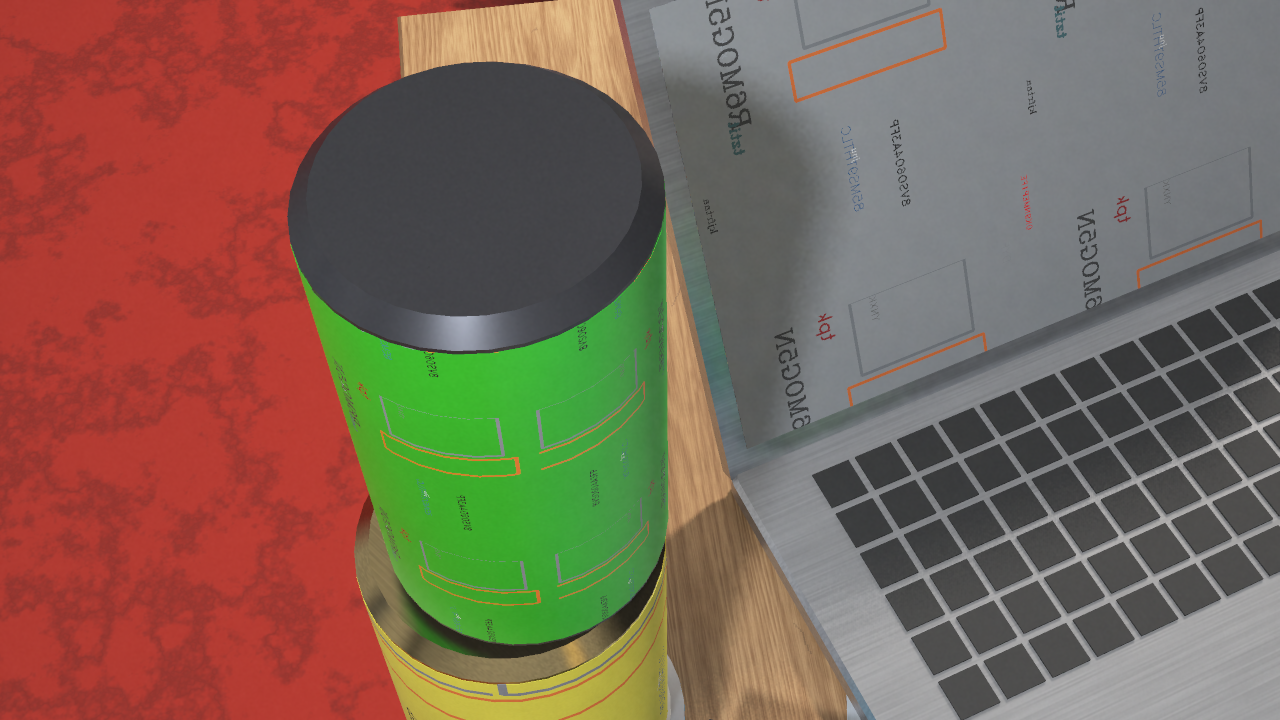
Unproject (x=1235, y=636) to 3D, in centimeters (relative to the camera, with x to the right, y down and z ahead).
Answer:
(21.7, 10.1, 57.8)

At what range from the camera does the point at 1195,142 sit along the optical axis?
0.64 meters

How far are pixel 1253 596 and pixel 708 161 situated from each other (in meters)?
0.26

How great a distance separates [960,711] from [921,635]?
0.103 ft

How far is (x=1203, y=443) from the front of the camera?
0.62 metres

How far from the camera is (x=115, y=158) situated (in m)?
1.70

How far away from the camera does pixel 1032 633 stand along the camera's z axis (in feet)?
1.90

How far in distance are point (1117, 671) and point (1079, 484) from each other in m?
0.08

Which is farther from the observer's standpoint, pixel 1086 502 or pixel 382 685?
pixel 382 685

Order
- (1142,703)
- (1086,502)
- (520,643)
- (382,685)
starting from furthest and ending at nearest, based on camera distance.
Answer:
(382,685) > (1086,502) > (1142,703) > (520,643)

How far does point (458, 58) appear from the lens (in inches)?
30.40

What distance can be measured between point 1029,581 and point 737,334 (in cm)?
14.2

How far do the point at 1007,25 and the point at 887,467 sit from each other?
0.17 metres

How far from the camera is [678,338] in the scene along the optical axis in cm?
67.5

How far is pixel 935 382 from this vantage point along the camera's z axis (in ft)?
2.10

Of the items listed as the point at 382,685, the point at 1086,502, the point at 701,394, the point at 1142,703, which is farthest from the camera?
the point at 382,685

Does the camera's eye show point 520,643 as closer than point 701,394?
Yes

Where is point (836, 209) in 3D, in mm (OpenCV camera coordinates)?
(73, -56, 590)

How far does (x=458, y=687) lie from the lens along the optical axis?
362 mm

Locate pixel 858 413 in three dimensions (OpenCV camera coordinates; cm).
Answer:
(8.7, 2.1, 63.1)

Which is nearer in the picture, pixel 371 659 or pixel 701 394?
pixel 701 394

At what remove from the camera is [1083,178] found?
62.6 cm

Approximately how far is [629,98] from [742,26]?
0.21 metres
